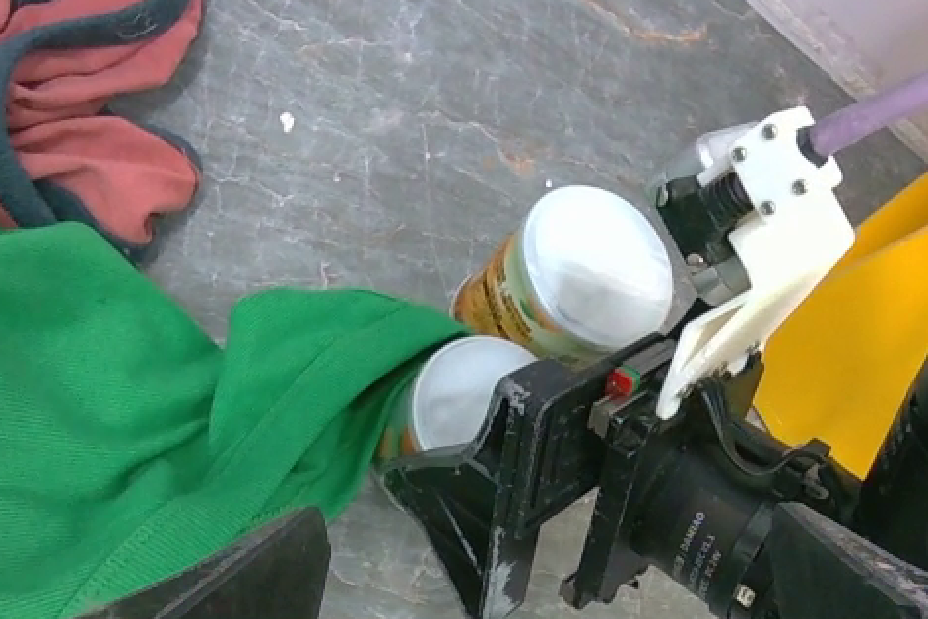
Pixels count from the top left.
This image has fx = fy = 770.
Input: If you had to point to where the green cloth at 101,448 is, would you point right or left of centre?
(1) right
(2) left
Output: (2)
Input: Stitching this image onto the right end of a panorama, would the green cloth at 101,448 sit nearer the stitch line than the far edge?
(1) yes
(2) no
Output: (1)
